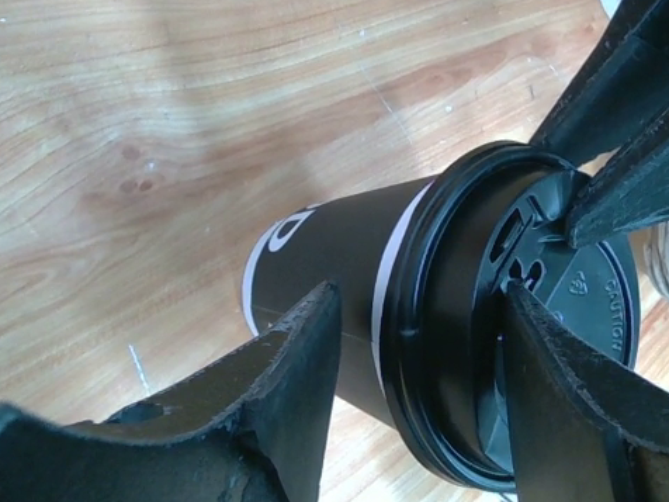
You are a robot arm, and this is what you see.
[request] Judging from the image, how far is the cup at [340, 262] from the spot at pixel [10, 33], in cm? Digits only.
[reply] 11.8
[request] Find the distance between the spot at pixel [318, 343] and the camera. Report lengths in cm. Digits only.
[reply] 11.7
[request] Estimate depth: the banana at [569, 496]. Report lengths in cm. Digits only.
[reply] not in this picture
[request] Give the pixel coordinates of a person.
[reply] not in frame
